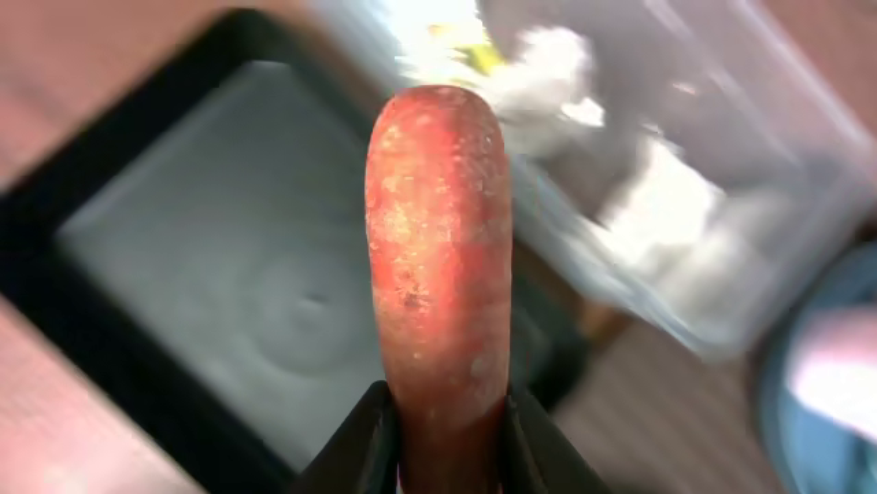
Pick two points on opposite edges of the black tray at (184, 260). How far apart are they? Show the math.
True size ≈ 19.0 cm
Edges: (101, 387), (364, 114)
Size in the image = √((364 − 101)² + (387 − 114)²) = 379 px
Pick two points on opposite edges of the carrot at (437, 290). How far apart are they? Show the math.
True size ≈ 2.5 cm
Edges: (373, 290), (510, 290)
Size in the image = 510 − 373 = 137 px
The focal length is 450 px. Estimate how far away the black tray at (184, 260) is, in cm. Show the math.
Depth = focal length × true size / size in the image = 450 × 19.0 / 379 = 22.6 cm
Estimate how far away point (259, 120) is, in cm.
25.8
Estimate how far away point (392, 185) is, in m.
0.077
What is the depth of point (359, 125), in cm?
25.9
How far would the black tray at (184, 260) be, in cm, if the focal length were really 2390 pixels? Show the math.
Depth = focal length × true size / size in the image = 2390 × 19.0 / 379 = 119.8 cm
